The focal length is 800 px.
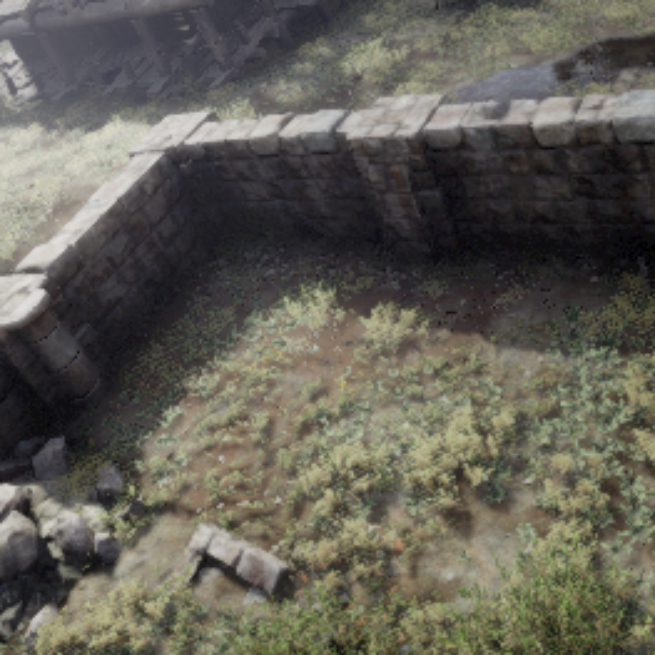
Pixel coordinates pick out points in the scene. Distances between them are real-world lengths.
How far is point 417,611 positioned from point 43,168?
629 inches

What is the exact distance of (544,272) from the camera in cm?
1233

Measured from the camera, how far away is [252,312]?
544 inches

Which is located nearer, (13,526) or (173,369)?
(13,526)

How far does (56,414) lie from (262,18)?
14.1 meters

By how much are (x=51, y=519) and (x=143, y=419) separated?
1.89 m

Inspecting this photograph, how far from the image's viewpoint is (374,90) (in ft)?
63.1

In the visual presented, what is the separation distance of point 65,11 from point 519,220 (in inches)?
667

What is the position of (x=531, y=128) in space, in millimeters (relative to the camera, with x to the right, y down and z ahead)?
(2973, -2911, 11055)

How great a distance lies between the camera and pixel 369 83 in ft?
64.1

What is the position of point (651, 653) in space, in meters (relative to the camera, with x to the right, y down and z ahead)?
(3.10, 3.03, 7.80)

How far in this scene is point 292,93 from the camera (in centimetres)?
1971

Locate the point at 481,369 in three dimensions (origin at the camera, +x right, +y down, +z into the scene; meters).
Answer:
(2.15, 0.52, 10.97)

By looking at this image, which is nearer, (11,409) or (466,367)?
(466,367)

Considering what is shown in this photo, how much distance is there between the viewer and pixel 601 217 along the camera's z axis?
11.7m

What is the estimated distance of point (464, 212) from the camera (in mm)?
12846

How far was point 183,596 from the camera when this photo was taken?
388 inches

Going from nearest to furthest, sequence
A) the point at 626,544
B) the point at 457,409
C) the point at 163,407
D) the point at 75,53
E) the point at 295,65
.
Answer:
the point at 626,544, the point at 457,409, the point at 163,407, the point at 295,65, the point at 75,53

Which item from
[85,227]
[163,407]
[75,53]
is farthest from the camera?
[75,53]

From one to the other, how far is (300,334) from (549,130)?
507 cm

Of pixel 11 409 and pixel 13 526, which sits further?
pixel 11 409

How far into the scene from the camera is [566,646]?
793cm

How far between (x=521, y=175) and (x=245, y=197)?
560cm
